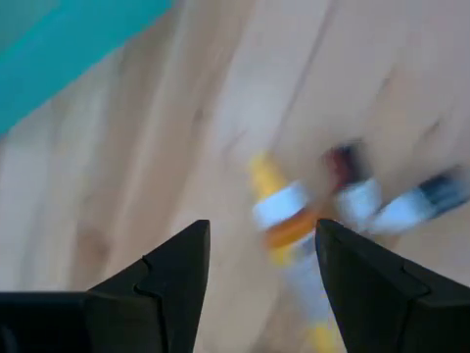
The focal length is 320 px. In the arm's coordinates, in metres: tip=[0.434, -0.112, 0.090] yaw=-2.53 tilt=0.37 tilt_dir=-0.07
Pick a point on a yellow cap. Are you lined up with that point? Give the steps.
Yellow cap: at (269, 181)
Where the gripper would land: (290, 201)
Offset right in the picture ≈ -0.013 m
Offset up in the picture ≈ 0.010 m
Picture right, in the arm's axes = (cos(yaw), sin(yaw)) = (cos(-2.53), sin(-2.53)) = (-0.819, -0.574)
Picture up, in the arm's axes = (-sin(yaw), cos(yaw)) = (0.574, -0.819)
Move = offset right × picture right + offset up × picture up = -0.013 × (-0.819, -0.574) + 0.010 × (0.574, -0.819) = (0.016, -0.001) m
Goal = tip + move = (0.434, -0.112) + (0.016, -0.001) = (0.450, -0.113) m
Distance to move = √(0.016² + (-0.001)²) = 0.016 m
Lined up (within 0.02 m)? 0.016 < 0.02, so yes
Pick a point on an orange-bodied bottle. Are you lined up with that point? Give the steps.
Orange-bodied bottle: at (285, 216)
Where the gripper would land: (290, 201)
Offset right in the picture ≈ -0.002 m
Offset up in the picture ≈ -0.008 m
Picture right, in the arm's axes = (cos(yaw), sin(yaw)) = (cos(-2.53), sin(-2.53)) = (-0.819, -0.574)
Picture up, in the arm's axes = (-sin(yaw), cos(yaw)) = (0.574, -0.819)
Move = offset right × picture right + offset up × picture up = -0.002 × (-0.819, -0.574) + (-0.008) × (0.574, -0.819) = (-0.003, 0.008) m
Goal = tip + move = (0.434, -0.112) + (-0.003, 0.008) = (0.431, -0.104) m
Distance to move = √((-0.003)² + 0.008²) = 0.009 m
Lined up (within 0.02 m)? 0.009 < 0.02, so yes
